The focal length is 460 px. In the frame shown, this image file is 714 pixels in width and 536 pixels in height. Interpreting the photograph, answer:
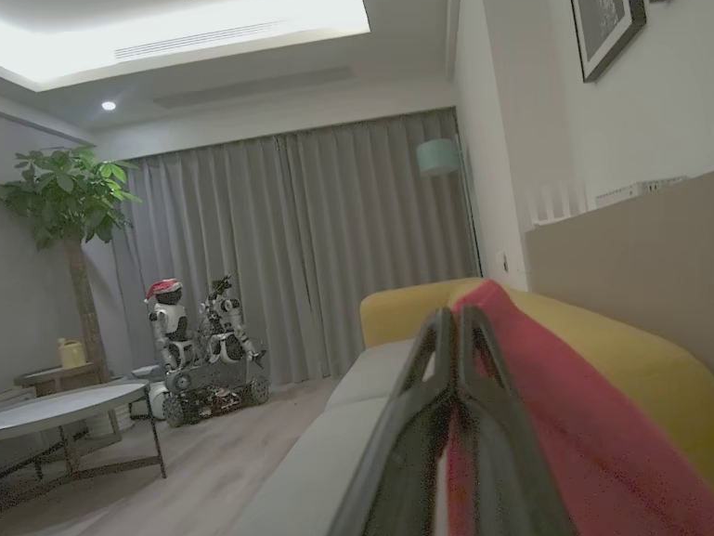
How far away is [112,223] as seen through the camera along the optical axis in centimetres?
346.7

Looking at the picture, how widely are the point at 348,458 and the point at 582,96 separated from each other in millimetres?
1498

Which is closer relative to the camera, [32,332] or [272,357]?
[32,332]

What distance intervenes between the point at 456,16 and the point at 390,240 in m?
1.76

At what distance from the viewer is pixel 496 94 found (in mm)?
1889

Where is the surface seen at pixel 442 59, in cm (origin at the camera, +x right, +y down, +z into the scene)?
(66.4, -162.7, 356.2)

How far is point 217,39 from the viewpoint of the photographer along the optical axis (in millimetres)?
3305

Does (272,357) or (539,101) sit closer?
(539,101)

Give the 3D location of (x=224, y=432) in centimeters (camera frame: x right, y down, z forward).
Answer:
(-80.0, 101.3, 298.2)

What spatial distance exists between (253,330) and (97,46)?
227.3cm

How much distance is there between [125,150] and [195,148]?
0.57 meters

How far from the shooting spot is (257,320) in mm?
4089

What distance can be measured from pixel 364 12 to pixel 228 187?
1.91 meters

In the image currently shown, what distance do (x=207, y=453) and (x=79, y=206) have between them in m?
1.93

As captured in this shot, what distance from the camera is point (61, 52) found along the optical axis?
3.45 metres

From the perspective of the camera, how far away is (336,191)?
400.3 centimetres

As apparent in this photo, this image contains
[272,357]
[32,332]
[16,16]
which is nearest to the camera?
[16,16]

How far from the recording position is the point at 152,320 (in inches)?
152.35

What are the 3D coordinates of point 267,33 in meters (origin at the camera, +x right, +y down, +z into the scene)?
(-0.572, -1.546, 3.233)

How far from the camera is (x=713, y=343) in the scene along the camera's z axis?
22.24 inches

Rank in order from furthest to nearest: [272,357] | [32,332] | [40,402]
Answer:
[272,357] → [32,332] → [40,402]

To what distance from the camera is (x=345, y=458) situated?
3.828 feet

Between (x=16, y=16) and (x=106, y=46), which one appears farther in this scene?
(x=106, y=46)
